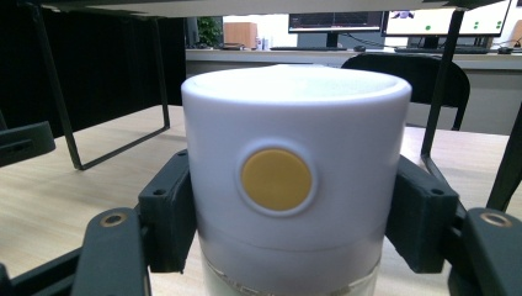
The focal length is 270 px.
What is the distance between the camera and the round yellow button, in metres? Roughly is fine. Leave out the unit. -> 0.06
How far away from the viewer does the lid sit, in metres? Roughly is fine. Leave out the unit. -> 0.05
